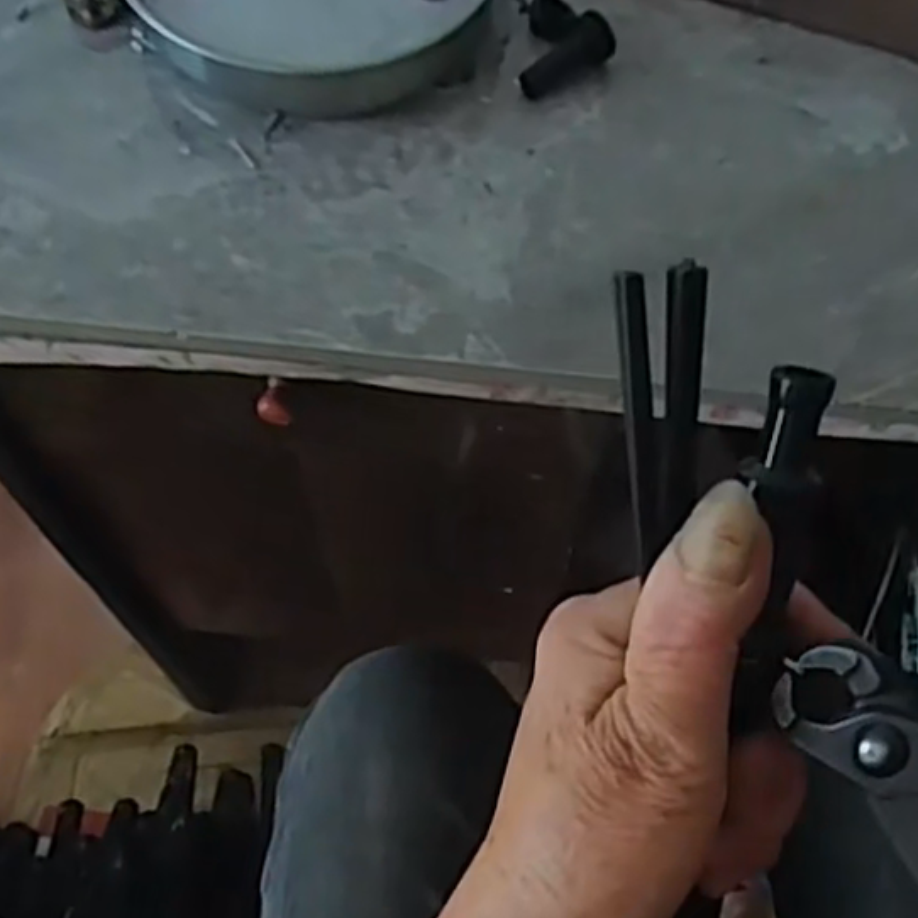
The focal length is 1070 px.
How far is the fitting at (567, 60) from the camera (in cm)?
40.3
